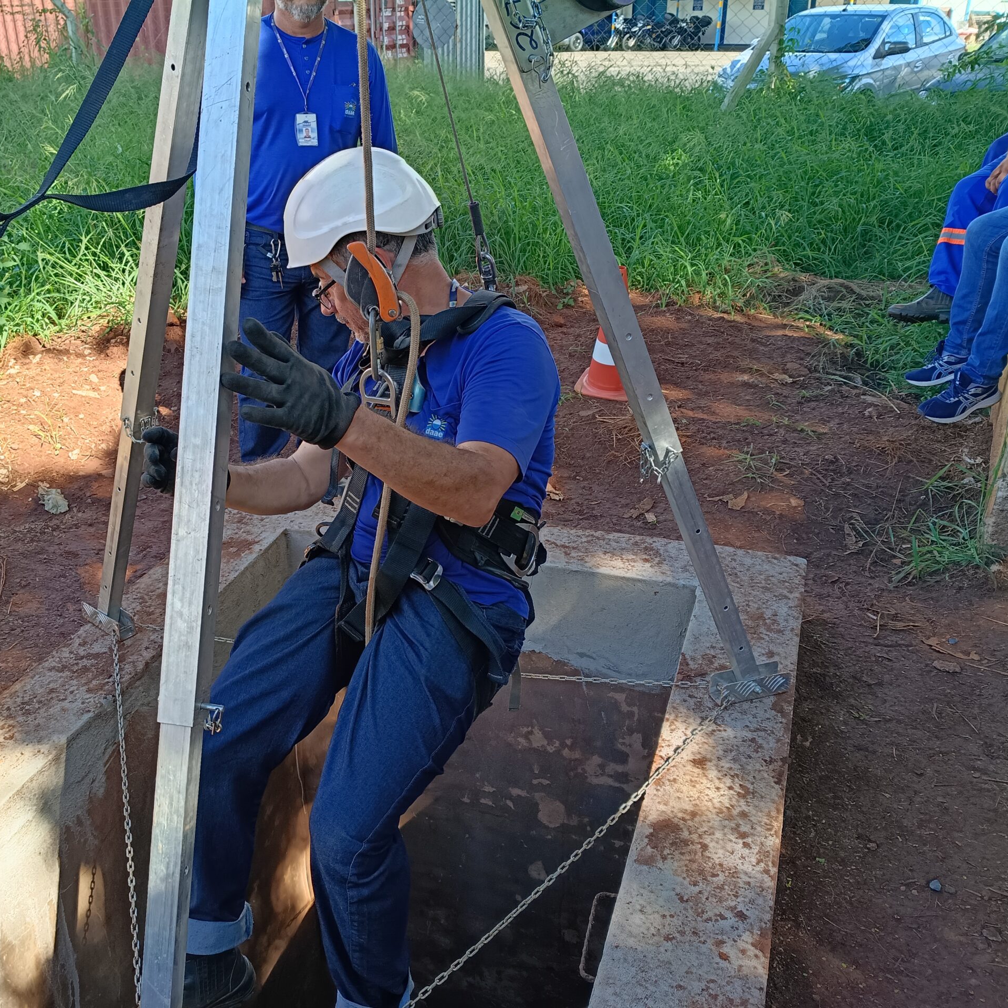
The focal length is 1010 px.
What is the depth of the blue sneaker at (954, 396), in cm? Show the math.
Edge pixels: (924, 417), (996, 383)
Real size across the view ≈ 28.1 cm
Size in the image = √((996 − 924)² + (417 − 383)²) = 80 px
Depth = focal length × real size ÷ size in the image = 1010 × 28.1 ÷ 80 = 354.8 cm
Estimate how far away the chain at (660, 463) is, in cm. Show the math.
Edge pixels: (641, 440), (641, 483)
Real size across the view ≈ 8.3 cm
Size in the image = 483 − 440 = 43 px
Depth = focal length × real size ÷ size in the image = 1010 × 8.3 ÷ 43 = 195.0 cm
